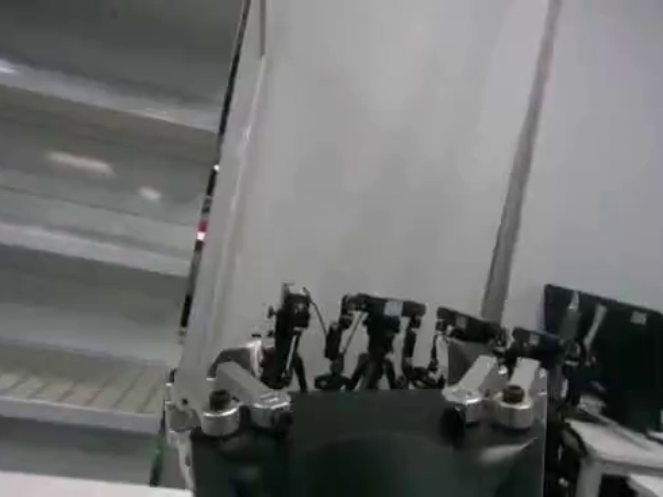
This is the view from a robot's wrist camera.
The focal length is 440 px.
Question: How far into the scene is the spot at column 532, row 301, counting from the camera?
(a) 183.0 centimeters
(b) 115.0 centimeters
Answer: (a) 183.0 centimeters

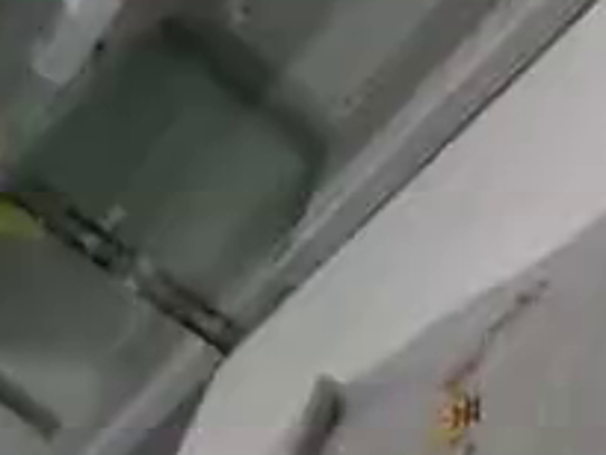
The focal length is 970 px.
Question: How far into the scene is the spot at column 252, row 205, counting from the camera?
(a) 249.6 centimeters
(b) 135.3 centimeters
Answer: (b) 135.3 centimeters

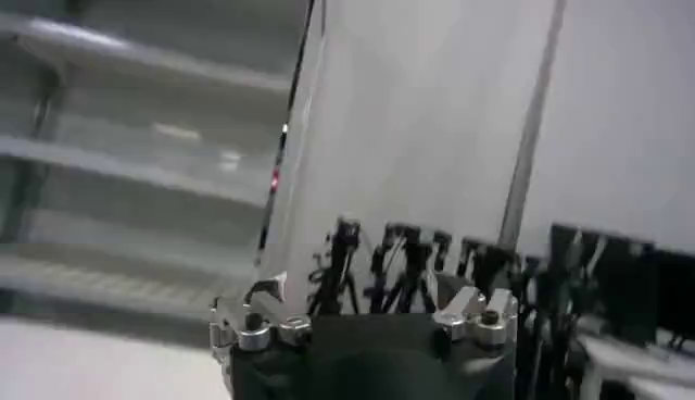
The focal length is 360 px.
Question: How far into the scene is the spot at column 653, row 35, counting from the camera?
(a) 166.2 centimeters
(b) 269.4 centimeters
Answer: (a) 166.2 centimeters

